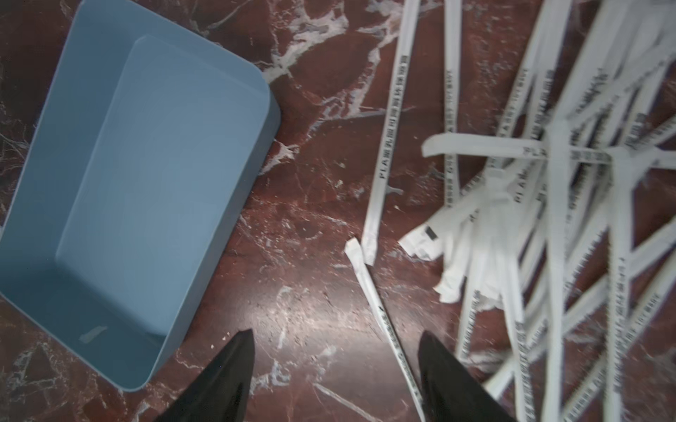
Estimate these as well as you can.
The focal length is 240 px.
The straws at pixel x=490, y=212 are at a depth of 171 mm.
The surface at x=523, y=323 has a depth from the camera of 181 mm.
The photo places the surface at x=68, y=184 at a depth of 237 mm.
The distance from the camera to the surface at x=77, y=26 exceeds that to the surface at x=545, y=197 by 33 mm.
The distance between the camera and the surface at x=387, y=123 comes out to 196 mm.
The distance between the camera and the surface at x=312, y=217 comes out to 210 mm.
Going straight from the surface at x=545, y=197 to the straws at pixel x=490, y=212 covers 44 mm.
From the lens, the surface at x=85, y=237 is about 241 mm away.
